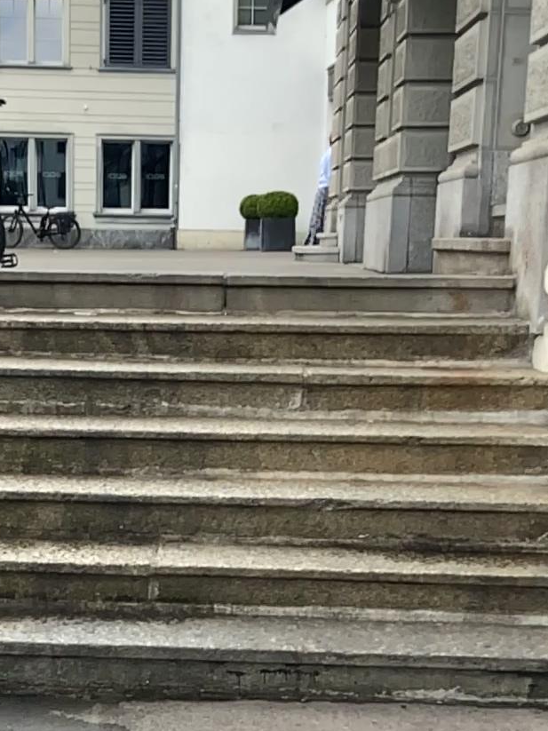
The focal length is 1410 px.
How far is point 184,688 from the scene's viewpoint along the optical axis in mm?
4162

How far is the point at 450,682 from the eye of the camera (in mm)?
4274

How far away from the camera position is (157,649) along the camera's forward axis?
13.7 ft

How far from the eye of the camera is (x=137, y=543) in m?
4.77

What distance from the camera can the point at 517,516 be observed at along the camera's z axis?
16.2 ft

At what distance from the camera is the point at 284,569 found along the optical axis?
179 inches
